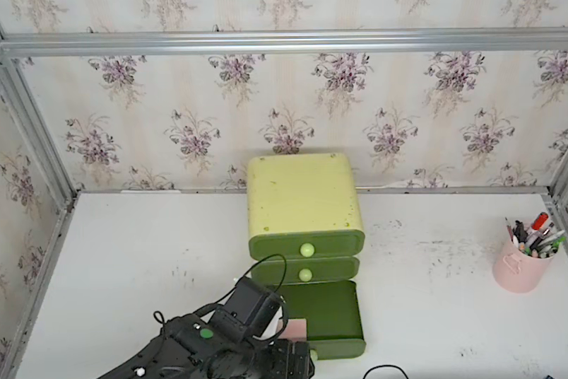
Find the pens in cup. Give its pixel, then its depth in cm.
(540, 238), 101.2 cm
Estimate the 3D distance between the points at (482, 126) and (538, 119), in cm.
11.8
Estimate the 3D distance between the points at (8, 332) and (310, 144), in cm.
74.8
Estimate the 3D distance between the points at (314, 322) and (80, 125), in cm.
66.4
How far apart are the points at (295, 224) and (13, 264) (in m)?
0.601
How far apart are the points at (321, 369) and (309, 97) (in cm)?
55.4
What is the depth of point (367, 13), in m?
0.959
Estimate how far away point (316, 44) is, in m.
0.968
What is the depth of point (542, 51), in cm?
101.6
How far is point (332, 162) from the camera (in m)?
0.969
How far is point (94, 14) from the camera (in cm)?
93.9
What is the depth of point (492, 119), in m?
1.140
